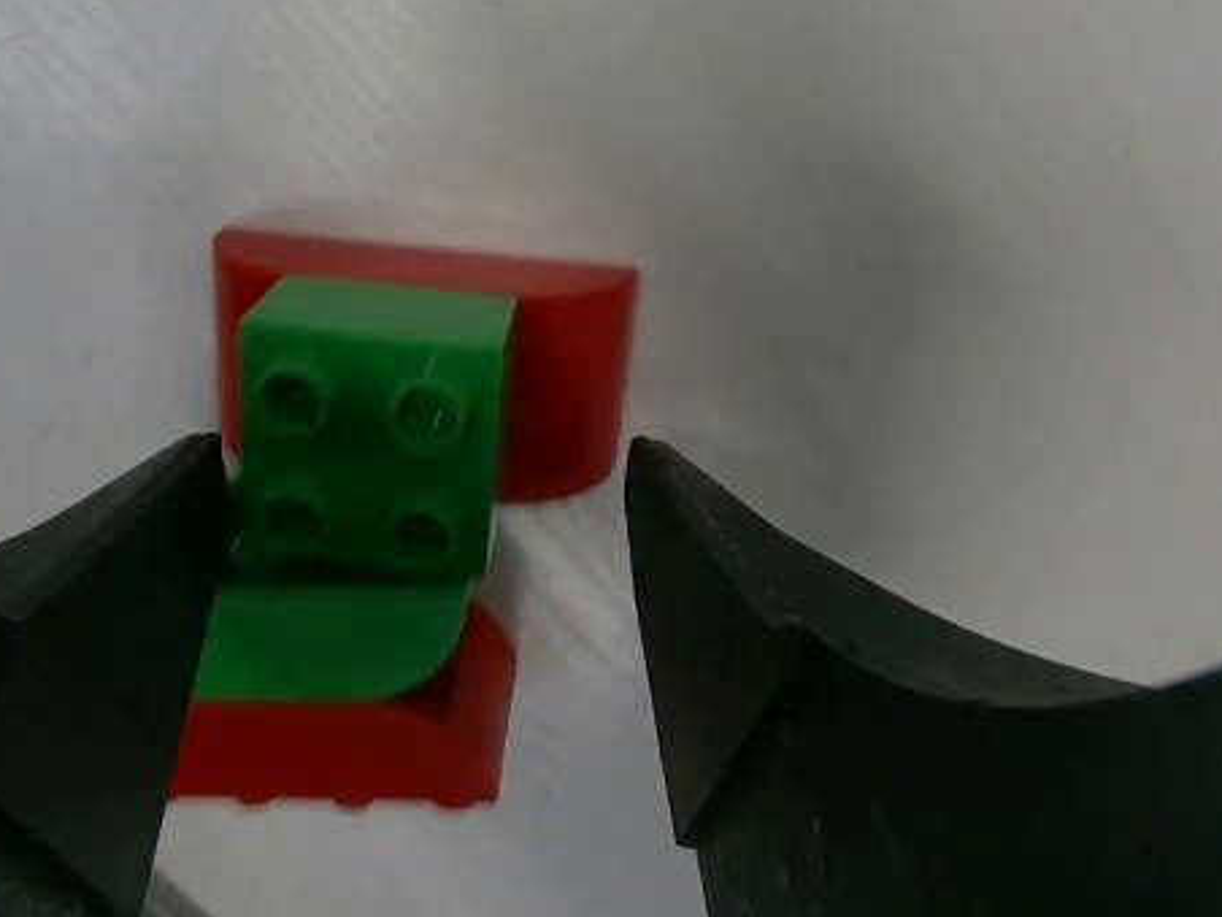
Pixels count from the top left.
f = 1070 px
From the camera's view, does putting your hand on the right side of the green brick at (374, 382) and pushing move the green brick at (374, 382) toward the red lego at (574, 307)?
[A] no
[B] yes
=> A
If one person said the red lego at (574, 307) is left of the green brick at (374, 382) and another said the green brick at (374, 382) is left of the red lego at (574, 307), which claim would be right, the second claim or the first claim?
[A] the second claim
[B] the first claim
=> A
